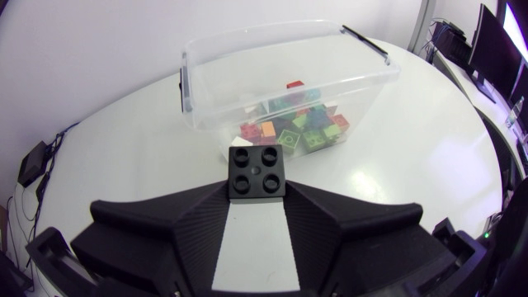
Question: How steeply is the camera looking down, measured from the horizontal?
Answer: Approximately 57 degrees

